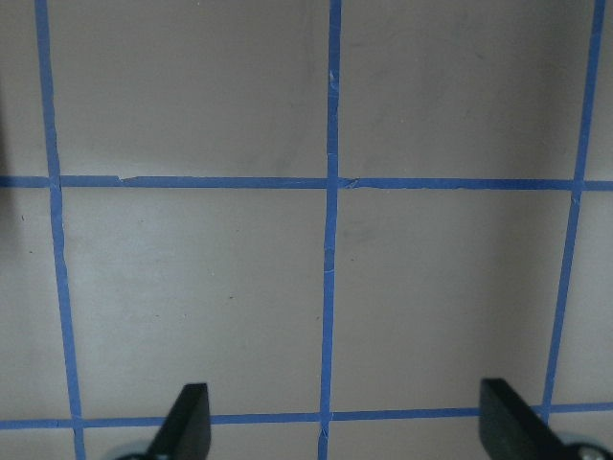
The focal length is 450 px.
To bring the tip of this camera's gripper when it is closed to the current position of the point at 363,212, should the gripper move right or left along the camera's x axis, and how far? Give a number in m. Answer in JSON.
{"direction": "right", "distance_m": 0.040}

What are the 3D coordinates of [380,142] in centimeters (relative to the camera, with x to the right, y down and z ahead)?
(6.6, -8.0, 40.7)

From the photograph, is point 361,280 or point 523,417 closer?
point 523,417

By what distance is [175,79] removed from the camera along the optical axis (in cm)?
38.2

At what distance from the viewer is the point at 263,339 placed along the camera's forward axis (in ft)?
1.433

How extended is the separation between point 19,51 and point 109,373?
0.978ft

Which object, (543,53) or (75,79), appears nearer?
(75,79)

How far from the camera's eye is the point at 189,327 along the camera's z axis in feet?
1.405

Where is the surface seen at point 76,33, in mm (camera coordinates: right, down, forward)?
(-193, -164, 368)

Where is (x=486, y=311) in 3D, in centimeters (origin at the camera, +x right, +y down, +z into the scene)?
(17.9, 8.2, 44.8)

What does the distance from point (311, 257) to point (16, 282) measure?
0.271m

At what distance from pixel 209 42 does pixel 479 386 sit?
16.74 inches

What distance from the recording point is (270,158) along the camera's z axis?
15.83 inches

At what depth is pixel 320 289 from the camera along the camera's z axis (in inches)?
16.96

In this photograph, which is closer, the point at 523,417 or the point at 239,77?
the point at 523,417

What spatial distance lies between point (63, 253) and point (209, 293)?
135 millimetres

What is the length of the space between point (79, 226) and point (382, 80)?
301 millimetres

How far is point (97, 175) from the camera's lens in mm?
393

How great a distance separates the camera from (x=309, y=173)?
408mm

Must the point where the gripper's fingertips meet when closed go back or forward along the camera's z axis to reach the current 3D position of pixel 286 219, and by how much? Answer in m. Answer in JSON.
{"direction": "forward", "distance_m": 0.254}

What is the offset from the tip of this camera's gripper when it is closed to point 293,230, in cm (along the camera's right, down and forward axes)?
(-2.6, -5.7, 25.7)

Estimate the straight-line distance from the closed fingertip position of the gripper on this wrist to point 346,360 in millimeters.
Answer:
298

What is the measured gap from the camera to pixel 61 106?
0.379 metres

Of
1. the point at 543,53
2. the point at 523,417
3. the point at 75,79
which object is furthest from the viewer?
the point at 543,53

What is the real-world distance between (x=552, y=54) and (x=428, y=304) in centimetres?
25.7

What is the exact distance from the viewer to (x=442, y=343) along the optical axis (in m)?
0.452

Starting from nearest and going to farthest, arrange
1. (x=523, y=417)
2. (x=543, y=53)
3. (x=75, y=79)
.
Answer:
(x=523, y=417), (x=75, y=79), (x=543, y=53)
